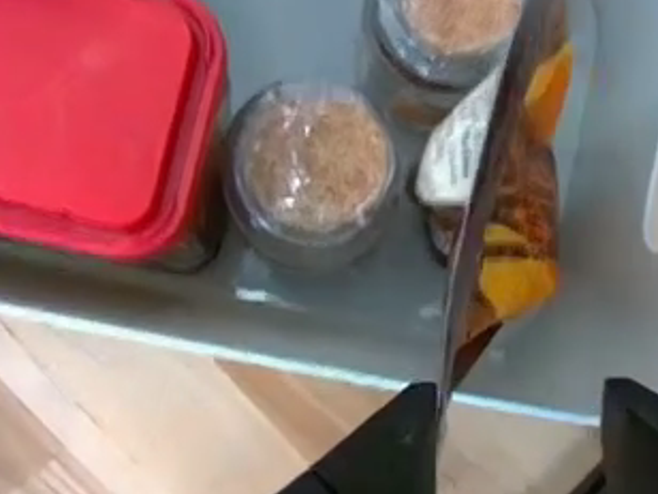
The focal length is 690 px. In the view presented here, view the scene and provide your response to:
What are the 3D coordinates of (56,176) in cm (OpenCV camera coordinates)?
(-4.2, -1.1, 12.0)

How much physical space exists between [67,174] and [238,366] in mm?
97

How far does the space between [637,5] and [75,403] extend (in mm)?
188

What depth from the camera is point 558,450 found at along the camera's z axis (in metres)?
0.207

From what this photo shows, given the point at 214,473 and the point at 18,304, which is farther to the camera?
the point at 214,473

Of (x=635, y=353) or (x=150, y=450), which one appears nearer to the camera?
(x=635, y=353)

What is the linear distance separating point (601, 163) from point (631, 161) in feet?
0.060

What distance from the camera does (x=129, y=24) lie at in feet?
0.402

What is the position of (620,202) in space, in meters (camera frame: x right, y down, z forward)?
(0.077, -0.012, 0.173)

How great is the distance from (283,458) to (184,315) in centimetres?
6.5

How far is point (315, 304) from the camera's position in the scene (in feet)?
0.673

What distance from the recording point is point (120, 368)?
0.662ft

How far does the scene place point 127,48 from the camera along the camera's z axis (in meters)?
0.122

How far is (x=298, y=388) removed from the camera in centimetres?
20.4

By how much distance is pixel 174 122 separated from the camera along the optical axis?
122mm

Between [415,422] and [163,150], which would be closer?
[415,422]

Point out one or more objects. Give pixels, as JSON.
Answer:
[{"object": "orange-brown snack packet", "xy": [503, 217]}]

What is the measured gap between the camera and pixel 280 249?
155 mm
